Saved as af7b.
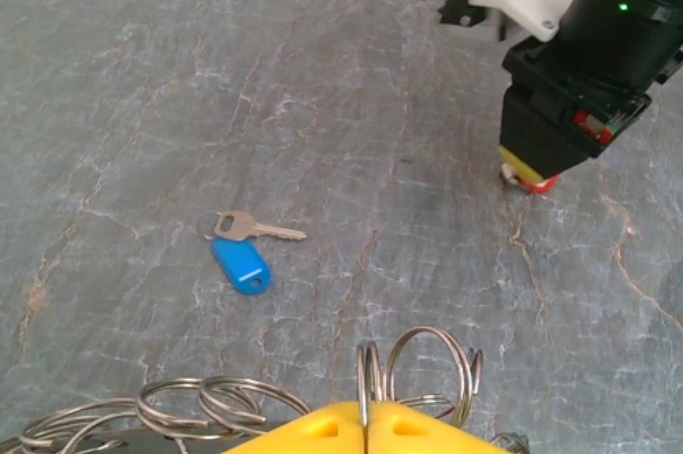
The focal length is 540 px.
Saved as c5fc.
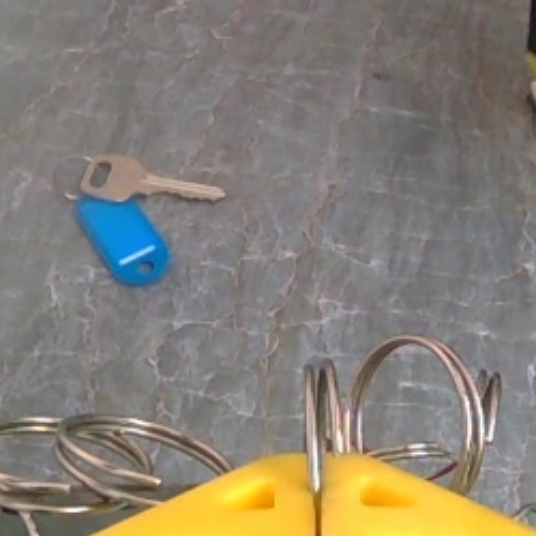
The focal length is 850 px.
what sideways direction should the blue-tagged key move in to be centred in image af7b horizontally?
right
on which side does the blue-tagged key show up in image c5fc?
left
